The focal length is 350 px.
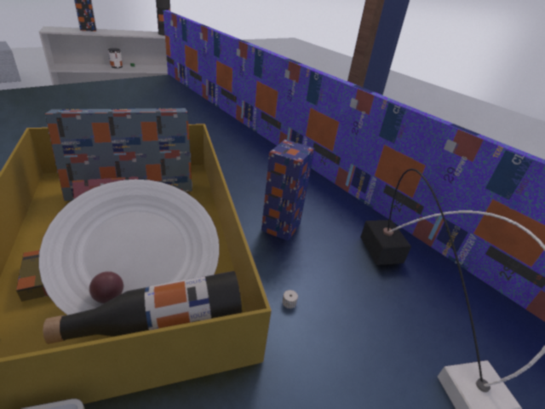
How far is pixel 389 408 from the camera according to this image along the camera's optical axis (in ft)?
1.585

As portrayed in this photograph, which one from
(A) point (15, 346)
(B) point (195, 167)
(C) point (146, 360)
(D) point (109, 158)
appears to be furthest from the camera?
(B) point (195, 167)

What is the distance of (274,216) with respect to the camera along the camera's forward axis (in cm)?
73.0

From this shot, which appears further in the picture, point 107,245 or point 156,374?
point 107,245

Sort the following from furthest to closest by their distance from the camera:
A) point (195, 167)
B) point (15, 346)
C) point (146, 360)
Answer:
point (195, 167)
point (15, 346)
point (146, 360)

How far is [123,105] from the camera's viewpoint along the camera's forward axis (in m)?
1.264

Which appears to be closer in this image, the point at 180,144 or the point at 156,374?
the point at 156,374

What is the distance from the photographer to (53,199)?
77.6 centimetres

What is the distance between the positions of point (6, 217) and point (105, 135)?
23.6cm

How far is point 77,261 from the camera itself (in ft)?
1.654

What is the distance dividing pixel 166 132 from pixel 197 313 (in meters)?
0.466

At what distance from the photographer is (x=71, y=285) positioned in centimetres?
47.9

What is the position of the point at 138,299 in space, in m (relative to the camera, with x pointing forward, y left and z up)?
(0.425, 0.163, -0.116)

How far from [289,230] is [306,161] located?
0.506 feet

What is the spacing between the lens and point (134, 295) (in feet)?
1.412

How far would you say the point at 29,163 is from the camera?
0.772 meters

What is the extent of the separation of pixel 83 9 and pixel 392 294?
7.629 ft

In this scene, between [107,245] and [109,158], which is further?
[109,158]

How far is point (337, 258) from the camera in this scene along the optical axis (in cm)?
71.9

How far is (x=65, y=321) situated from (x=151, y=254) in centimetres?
15.2

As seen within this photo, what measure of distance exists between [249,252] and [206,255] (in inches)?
2.78

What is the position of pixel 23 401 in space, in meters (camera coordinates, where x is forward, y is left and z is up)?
(0.411, 0.293, -0.232)

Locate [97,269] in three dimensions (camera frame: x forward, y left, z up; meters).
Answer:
(0.507, 0.254, -0.095)
